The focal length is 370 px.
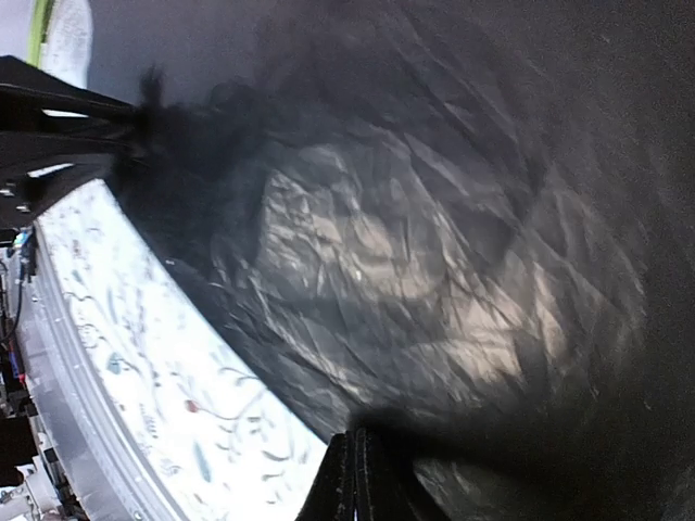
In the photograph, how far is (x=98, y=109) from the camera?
13.8 centimetres

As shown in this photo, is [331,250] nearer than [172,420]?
Yes

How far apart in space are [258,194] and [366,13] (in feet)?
0.22

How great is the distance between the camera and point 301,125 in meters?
0.11

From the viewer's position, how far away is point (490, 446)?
84 millimetres

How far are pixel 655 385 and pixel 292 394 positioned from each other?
10.7 cm

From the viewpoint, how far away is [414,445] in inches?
3.76

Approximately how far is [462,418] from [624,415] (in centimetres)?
4.3

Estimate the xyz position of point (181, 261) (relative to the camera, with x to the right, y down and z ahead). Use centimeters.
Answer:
(-6.9, 0.1, 14.3)

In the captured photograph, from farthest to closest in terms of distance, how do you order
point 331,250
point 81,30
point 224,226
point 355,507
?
1. point 81,30
2. point 224,226
3. point 331,250
4. point 355,507

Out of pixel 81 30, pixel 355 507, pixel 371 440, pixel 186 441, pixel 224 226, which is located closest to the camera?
pixel 355 507

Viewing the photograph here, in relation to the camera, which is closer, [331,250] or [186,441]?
[331,250]

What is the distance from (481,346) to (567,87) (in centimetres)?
6.4

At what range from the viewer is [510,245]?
8.0 cm

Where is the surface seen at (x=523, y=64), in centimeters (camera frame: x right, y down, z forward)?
(3.9, -4.4, 6.9)

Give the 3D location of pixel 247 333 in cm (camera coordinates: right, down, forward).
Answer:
(-3.6, 2.6, 12.5)

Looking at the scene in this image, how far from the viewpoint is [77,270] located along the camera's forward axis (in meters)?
0.23

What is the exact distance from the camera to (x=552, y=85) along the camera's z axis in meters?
0.07

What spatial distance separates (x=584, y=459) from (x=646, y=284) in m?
0.05

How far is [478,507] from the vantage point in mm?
86

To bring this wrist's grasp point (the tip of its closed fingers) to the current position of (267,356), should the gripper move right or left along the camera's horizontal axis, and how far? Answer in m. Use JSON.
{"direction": "left", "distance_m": 0.029}

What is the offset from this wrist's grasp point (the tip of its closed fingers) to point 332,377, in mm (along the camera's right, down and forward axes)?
(-6, -17, 15)

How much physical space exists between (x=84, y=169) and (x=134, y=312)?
0.08 metres

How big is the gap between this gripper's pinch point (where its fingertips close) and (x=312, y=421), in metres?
0.03

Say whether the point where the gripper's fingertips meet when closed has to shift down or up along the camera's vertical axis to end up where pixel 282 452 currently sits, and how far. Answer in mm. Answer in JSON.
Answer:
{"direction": "down", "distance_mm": 20}

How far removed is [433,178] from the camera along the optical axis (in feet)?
0.29
